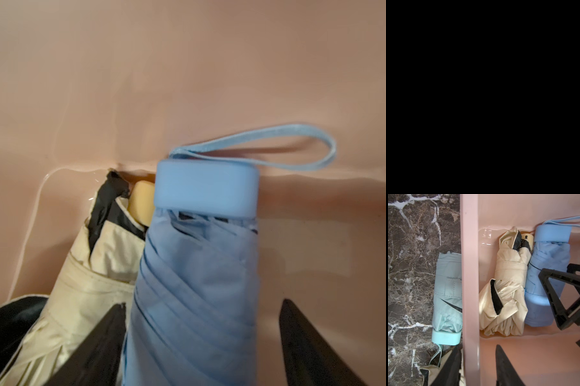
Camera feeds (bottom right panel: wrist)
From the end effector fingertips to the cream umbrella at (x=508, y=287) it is 10.2 centimeters.
